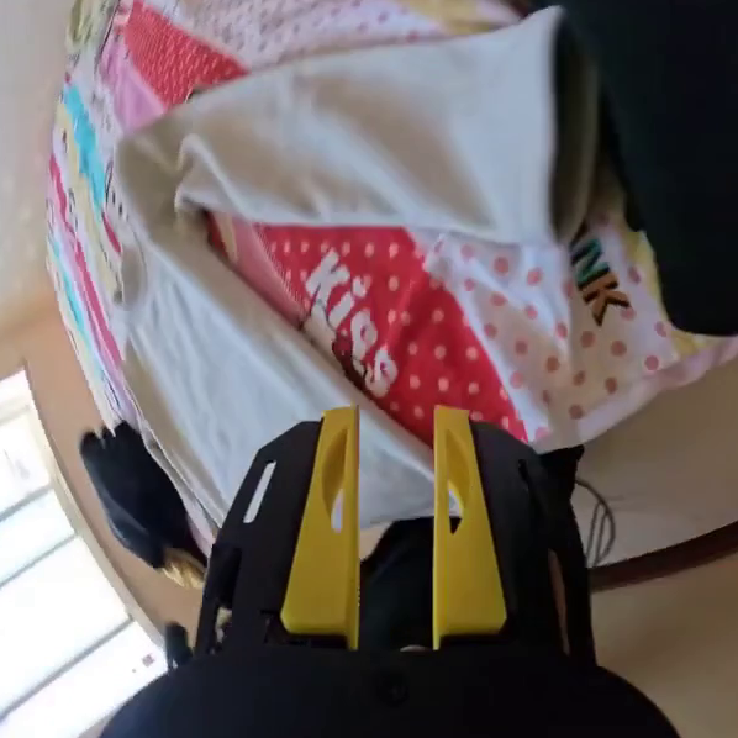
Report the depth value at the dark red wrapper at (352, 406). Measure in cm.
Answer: This photo doesn't show any dark red wrapper.
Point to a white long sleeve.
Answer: (219, 360)
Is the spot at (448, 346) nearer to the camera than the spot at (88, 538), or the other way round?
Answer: The spot at (448, 346), by the look of it.
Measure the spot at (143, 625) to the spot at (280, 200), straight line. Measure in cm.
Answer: Estimated: 195.3 cm.
